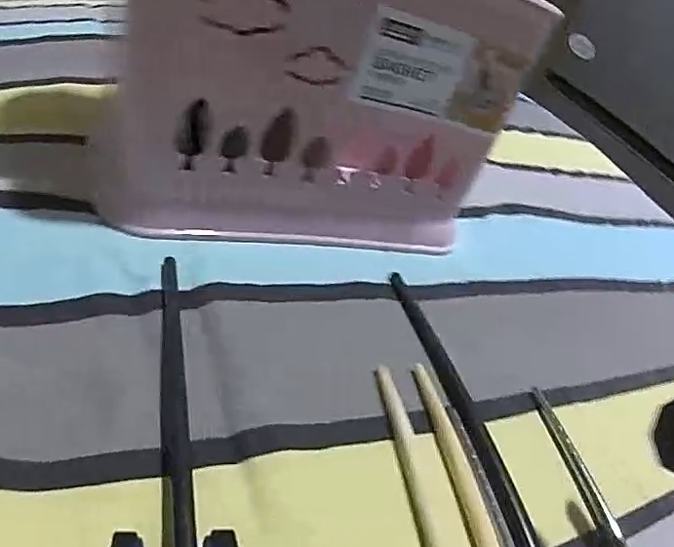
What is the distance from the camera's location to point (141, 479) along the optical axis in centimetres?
12.3

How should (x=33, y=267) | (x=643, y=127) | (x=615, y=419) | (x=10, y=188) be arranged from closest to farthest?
(x=33, y=267), (x=10, y=188), (x=615, y=419), (x=643, y=127)

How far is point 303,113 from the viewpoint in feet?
0.611

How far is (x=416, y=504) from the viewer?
0.478 ft

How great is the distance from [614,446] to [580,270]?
10.4 cm

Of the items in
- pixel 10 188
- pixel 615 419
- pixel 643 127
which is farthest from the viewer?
pixel 643 127

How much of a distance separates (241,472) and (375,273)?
98 millimetres

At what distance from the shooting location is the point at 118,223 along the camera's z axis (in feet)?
0.612

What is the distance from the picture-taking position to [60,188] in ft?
0.626

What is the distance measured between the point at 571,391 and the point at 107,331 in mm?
161

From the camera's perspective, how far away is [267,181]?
7.82 inches

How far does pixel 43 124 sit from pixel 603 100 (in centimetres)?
116.6

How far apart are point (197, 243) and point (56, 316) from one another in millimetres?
56

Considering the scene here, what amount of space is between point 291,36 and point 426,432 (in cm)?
11.9

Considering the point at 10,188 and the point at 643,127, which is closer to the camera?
the point at 10,188

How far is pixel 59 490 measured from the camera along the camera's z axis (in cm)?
11.3

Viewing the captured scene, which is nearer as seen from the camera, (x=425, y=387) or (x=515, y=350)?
(x=425, y=387)

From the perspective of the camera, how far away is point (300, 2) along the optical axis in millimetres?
160

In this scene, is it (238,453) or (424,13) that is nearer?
(238,453)

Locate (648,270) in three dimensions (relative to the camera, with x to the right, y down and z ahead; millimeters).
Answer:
(181, -11, 313)

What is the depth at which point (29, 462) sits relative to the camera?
115mm

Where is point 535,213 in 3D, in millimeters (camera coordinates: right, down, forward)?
(106, -35, 304)

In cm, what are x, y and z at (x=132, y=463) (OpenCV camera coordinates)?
(-4.6, 4.3, 12.5)
